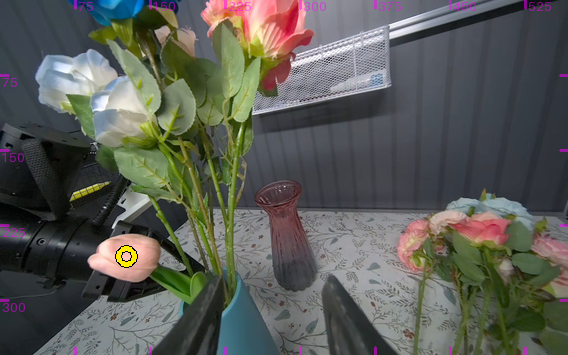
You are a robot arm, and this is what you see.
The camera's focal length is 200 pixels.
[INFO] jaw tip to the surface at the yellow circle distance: 16 cm
